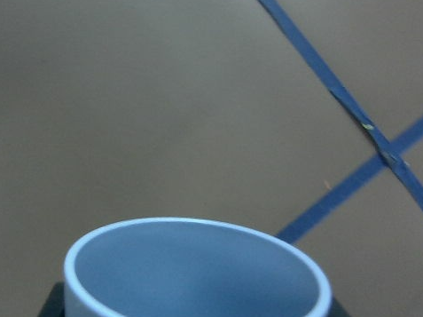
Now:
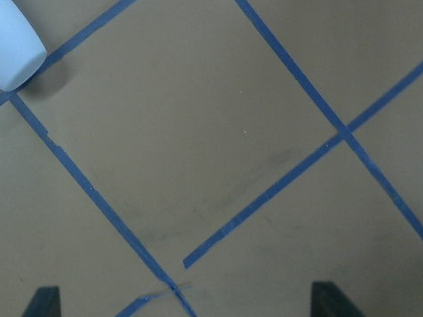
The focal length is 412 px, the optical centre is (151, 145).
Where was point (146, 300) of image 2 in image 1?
out of view
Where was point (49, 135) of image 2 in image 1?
out of view
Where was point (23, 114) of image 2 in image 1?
out of view
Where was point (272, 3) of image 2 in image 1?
out of view
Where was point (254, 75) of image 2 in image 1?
out of view
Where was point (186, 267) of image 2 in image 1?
out of view
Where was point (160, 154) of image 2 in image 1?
out of view
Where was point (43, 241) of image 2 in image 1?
out of view
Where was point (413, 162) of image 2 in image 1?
out of view
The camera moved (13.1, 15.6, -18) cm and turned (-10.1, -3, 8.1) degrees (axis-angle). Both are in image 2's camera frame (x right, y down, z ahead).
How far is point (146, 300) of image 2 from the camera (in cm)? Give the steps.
Same point in image 1: out of view, so can't triangulate
Estimated depth ≈ 41.3 cm
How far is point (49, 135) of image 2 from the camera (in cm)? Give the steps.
Same point in image 1: out of view, so can't triangulate
Estimated depth ≈ 40.6 cm
